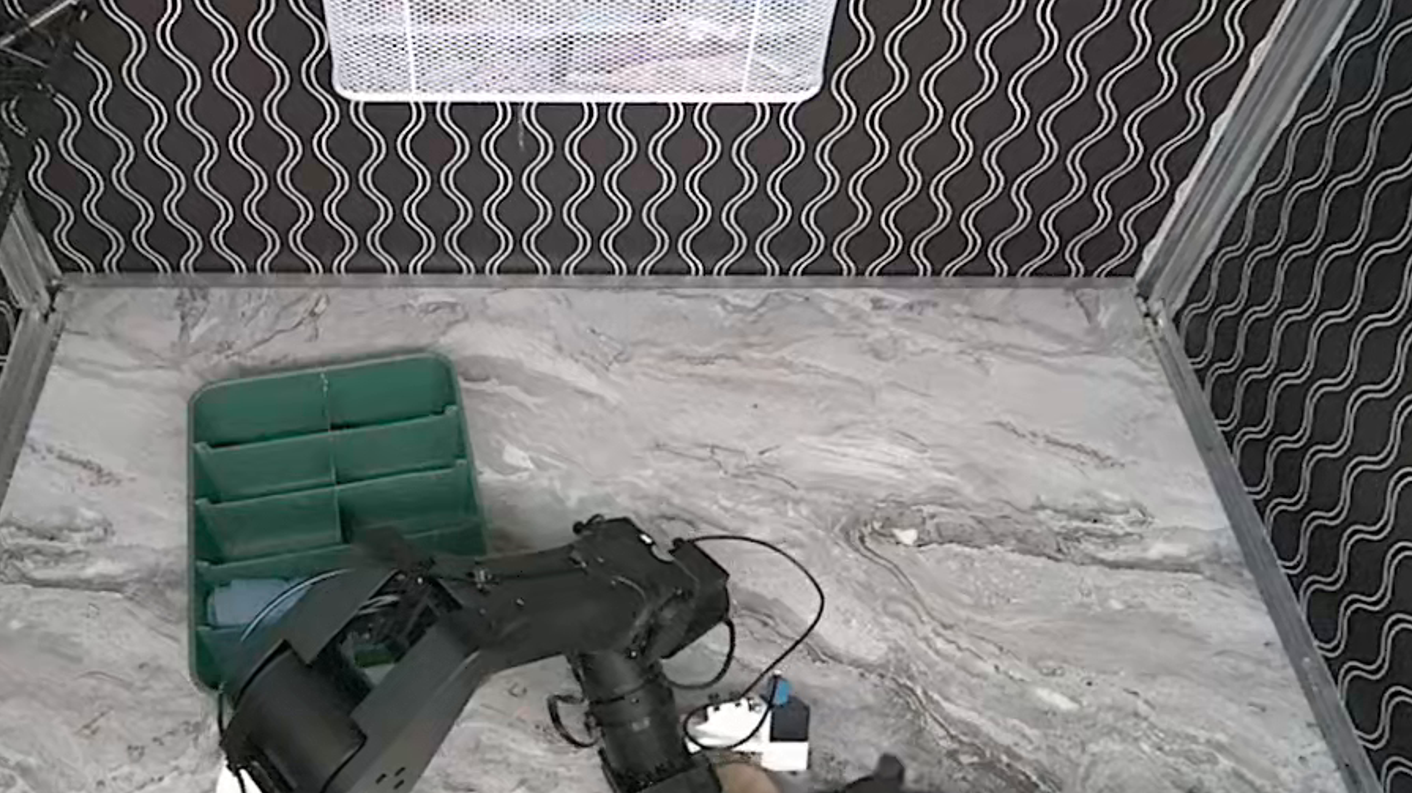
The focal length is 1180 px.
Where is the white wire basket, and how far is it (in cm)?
(414, 14), 87.4 cm
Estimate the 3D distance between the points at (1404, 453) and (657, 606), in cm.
63.2
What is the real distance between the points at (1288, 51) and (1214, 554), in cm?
44.0
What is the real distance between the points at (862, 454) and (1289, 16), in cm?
52.1
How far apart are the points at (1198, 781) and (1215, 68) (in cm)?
62.5
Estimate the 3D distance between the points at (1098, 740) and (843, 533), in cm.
25.5
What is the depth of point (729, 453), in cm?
109.8
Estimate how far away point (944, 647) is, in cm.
97.2
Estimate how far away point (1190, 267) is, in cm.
121.6
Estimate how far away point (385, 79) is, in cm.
91.2
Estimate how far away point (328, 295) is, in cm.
122.5
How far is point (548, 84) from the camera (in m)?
0.928
